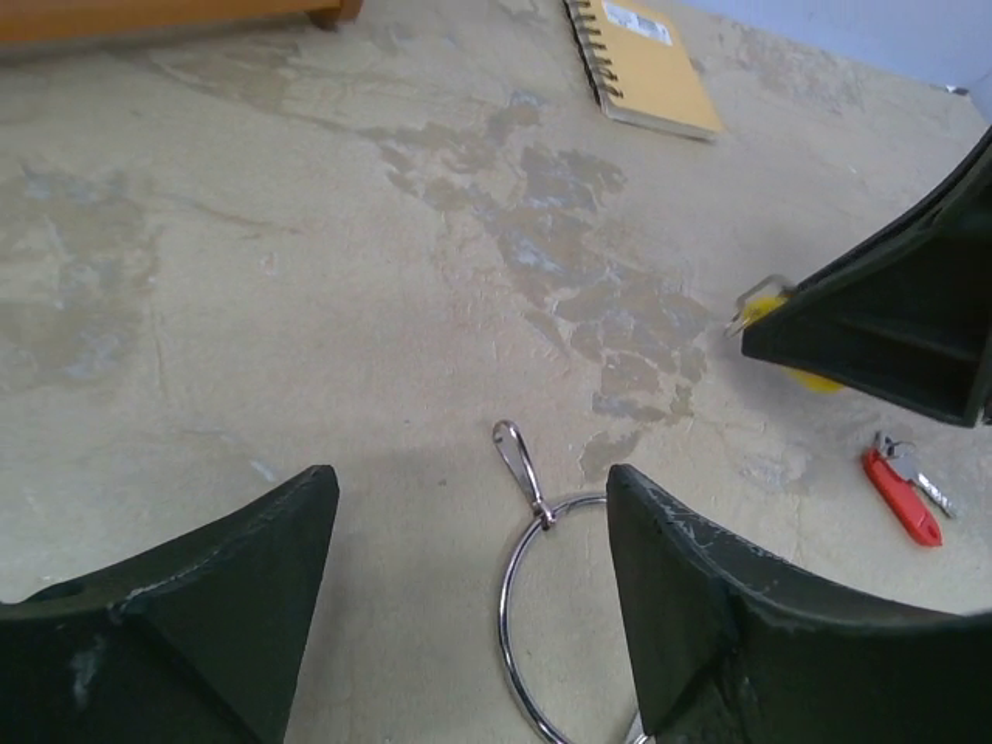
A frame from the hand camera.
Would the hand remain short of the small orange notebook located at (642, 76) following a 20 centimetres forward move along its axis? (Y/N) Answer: Y
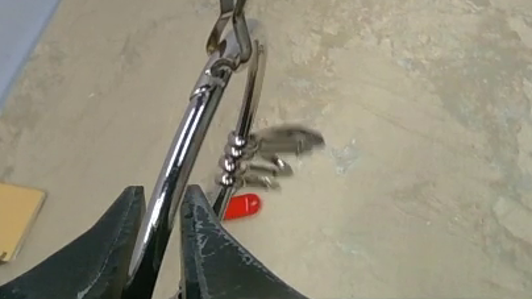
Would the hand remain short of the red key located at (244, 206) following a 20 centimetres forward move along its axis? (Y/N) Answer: N
